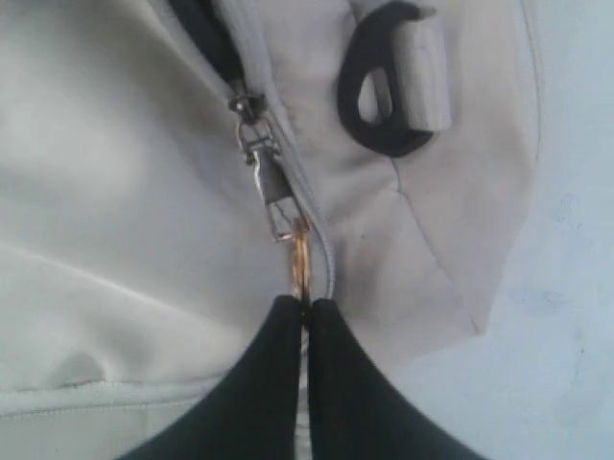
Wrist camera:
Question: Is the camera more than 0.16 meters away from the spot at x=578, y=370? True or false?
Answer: True.

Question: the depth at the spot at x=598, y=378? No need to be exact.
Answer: Approx. 0.28 meters.

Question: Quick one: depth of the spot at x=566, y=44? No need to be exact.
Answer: Approx. 0.25 meters.

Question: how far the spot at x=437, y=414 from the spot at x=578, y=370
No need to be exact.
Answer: Approx. 0.08 meters.

